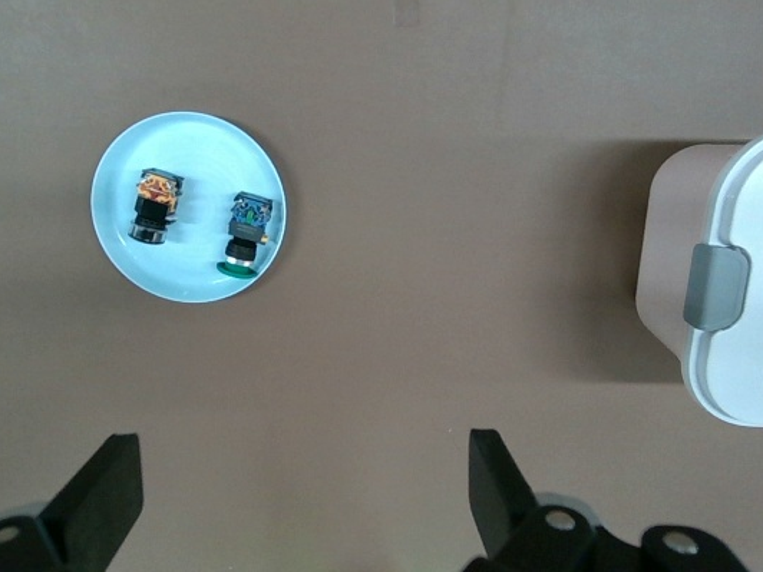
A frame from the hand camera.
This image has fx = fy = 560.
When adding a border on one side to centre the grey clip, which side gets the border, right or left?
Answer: Right.
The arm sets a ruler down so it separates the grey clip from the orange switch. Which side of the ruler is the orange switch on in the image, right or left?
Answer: Left.
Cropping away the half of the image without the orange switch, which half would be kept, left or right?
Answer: Left.
